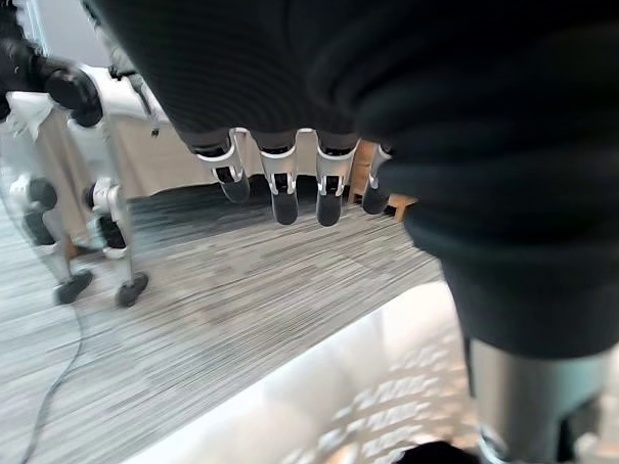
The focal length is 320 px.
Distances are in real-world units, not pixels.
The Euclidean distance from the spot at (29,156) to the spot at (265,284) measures 29.7 inches.
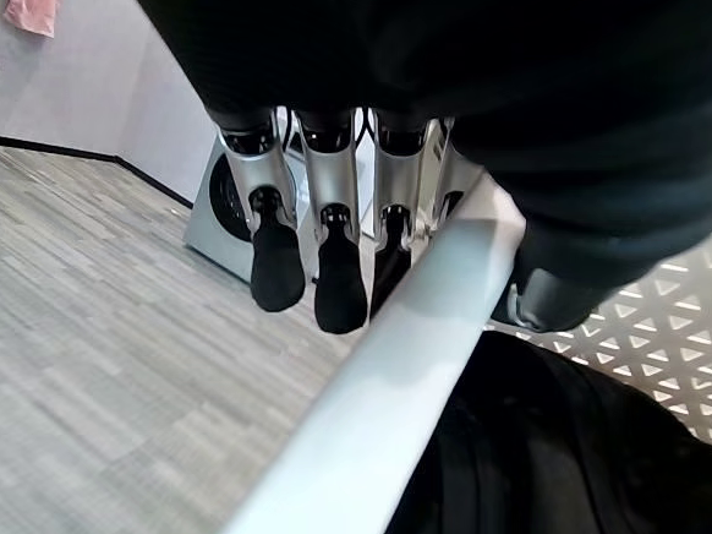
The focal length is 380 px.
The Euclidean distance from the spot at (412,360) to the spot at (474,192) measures 2.1 inches.
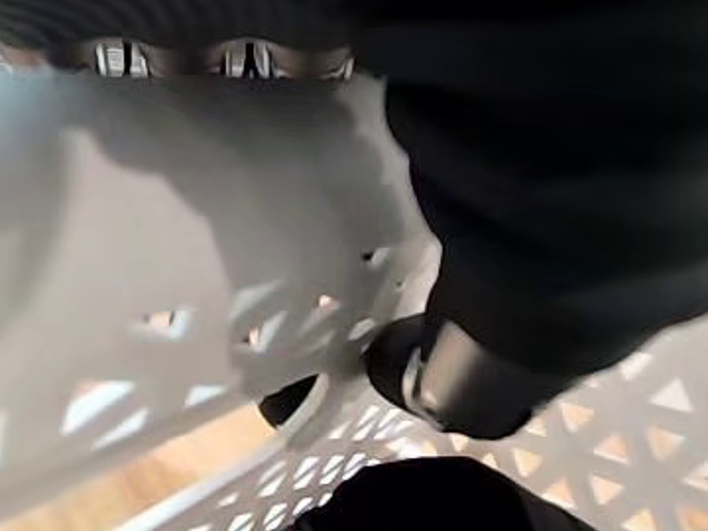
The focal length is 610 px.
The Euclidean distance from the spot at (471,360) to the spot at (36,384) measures 2.5 inches.
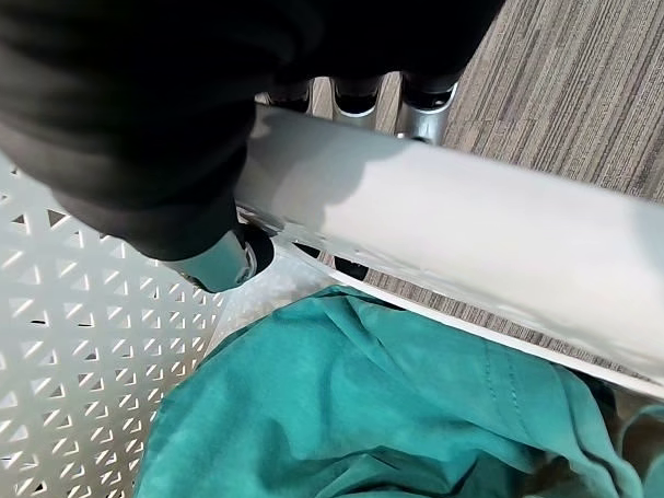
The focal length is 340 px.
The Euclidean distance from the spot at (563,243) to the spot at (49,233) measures 5.5 inches.
